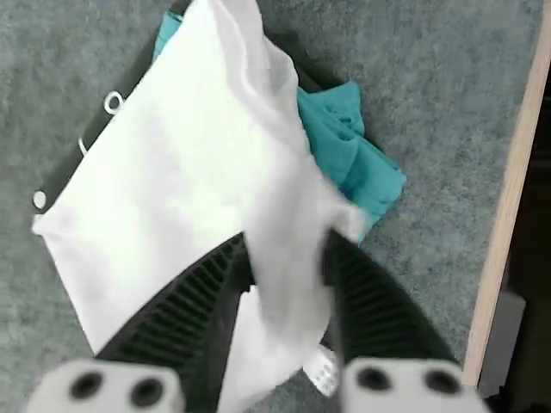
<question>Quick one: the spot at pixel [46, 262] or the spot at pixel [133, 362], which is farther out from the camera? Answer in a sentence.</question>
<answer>The spot at pixel [46, 262] sits farther back.</answer>
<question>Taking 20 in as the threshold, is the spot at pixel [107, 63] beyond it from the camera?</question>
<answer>nope</answer>
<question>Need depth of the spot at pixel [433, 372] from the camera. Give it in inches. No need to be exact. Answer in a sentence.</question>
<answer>That's 3 in.</answer>
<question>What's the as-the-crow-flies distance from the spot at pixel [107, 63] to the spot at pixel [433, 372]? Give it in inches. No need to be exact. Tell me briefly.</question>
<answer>Approximately 10 in.</answer>
